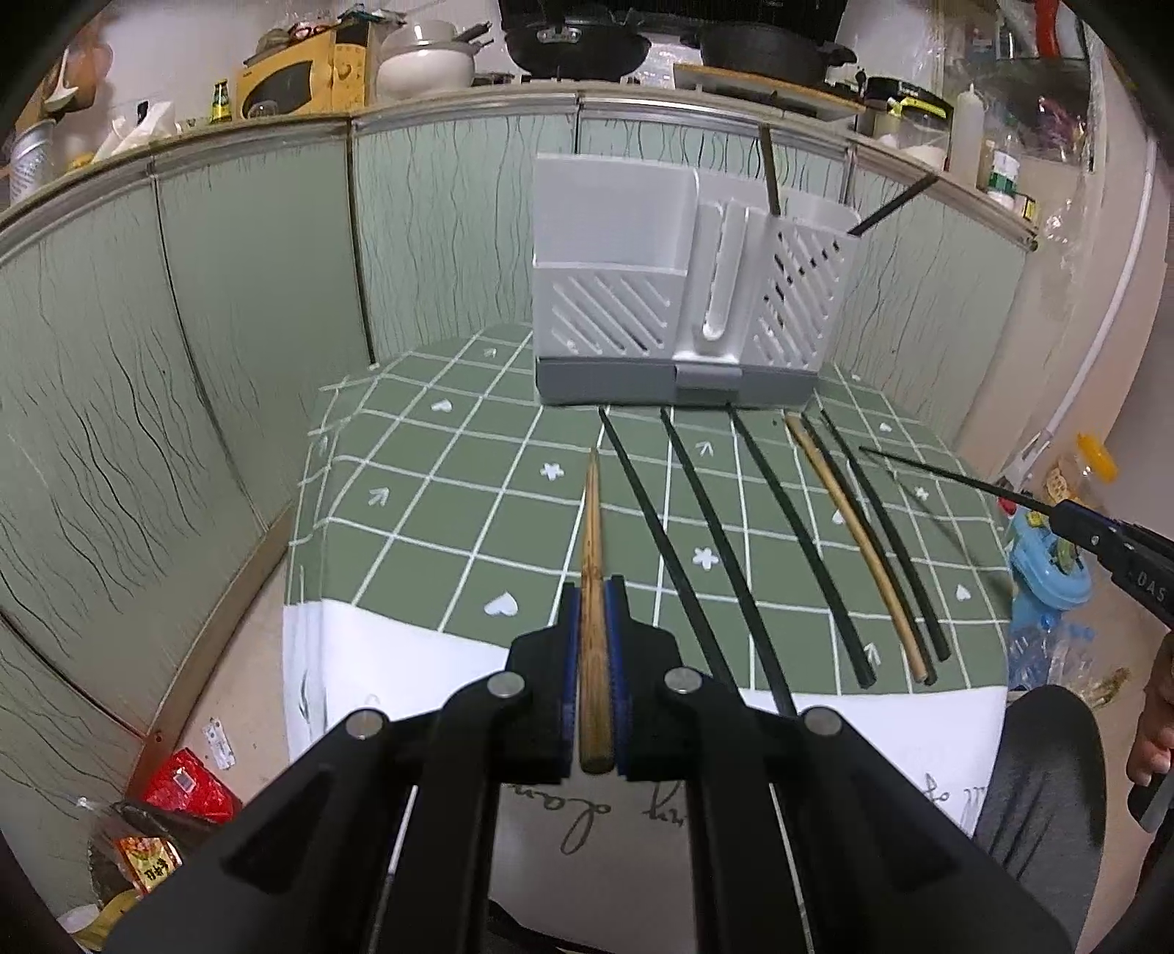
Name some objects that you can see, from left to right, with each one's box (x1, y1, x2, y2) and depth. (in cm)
1. black chopstick: [598, 407, 737, 692], 19.0 cm
2. black chopstick: [660, 408, 798, 718], 17.8 cm
3. black chopstick: [727, 407, 876, 688], 18.6 cm
4. black chopstick: [821, 408, 951, 662], 19.7 cm

